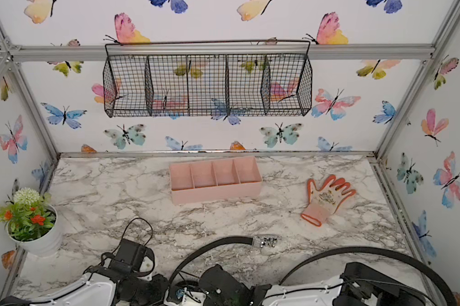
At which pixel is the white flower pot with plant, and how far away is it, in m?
(30, 216), 0.870 m
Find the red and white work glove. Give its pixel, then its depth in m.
(323, 202), 1.089 m
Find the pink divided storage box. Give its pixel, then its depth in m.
(220, 178), 1.165 m
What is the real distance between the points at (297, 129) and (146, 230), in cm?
62.6
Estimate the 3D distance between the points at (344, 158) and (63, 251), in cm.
98.1
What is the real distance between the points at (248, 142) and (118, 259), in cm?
70.9
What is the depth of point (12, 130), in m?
1.03
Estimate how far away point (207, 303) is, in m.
0.77
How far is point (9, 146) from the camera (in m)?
1.02
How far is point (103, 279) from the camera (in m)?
0.64
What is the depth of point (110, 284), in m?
0.63
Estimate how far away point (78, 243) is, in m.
1.01
